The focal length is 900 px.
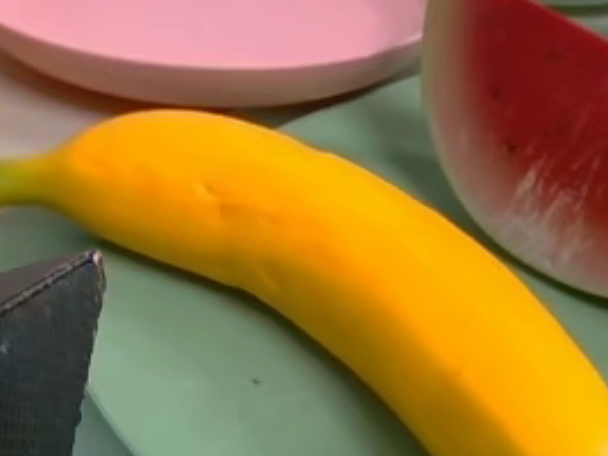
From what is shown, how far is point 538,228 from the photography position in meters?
0.19

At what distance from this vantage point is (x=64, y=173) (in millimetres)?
176

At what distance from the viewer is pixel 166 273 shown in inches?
7.07

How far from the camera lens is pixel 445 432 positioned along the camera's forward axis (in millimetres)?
133

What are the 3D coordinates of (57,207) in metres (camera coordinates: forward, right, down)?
(0.179, -0.049, -0.004)

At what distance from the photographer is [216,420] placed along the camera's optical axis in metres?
0.15

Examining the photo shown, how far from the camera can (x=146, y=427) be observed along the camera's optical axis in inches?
5.88

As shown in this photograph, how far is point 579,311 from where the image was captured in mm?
183

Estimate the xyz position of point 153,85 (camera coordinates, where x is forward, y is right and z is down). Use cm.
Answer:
(22.9, -3.8, -3.7)

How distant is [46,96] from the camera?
0.815ft

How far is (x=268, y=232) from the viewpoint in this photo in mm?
163
